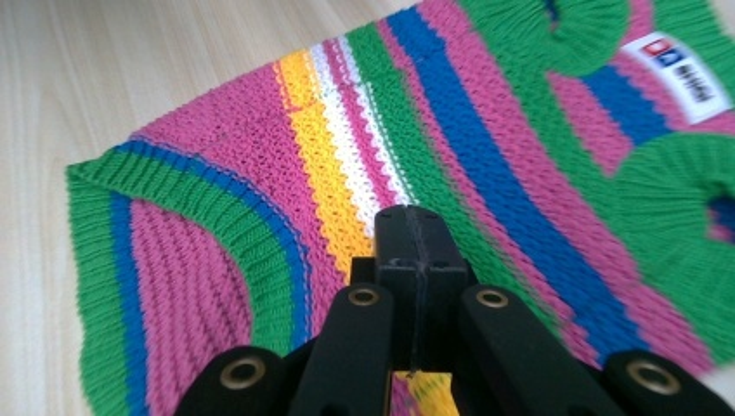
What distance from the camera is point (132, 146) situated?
0.152 meters

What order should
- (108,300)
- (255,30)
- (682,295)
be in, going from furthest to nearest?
1. (255,30)
2. (108,300)
3. (682,295)

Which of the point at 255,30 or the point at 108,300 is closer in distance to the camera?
the point at 108,300

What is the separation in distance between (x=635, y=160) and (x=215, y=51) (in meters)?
0.178

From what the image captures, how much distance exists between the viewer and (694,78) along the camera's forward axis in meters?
0.131

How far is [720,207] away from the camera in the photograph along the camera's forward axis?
0.118m

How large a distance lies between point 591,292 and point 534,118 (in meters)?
0.063

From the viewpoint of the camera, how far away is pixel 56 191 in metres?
0.160

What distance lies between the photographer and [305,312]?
122 millimetres

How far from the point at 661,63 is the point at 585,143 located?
42 millimetres

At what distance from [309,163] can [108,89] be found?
113 millimetres

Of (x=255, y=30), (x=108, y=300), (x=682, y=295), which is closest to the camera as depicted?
(x=682, y=295)

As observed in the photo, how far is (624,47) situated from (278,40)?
0.466ft

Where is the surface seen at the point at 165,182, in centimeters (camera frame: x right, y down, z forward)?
(-7.8, -1.0, 14.5)

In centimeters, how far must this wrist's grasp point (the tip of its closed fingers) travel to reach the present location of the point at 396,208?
1.2

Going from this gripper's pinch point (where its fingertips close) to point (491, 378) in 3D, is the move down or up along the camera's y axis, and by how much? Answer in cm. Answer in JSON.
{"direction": "down", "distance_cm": 1.8}

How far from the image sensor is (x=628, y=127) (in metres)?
0.131

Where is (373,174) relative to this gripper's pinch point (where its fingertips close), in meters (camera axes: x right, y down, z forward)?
(-0.006, -0.019, 0.024)

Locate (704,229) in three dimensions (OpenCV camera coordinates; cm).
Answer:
(10.5, 0.7, 11.6)

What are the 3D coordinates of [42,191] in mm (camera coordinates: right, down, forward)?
(-140, -7, 161)

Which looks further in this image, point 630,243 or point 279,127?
point 279,127

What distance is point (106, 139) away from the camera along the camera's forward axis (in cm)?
16.6

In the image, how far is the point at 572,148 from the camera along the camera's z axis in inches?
5.18

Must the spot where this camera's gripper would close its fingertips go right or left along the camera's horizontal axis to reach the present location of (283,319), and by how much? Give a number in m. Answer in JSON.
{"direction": "left", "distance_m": 0.036}

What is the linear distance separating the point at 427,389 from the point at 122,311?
110 millimetres

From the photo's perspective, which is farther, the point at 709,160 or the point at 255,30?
the point at 255,30

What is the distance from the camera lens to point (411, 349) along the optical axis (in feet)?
0.252
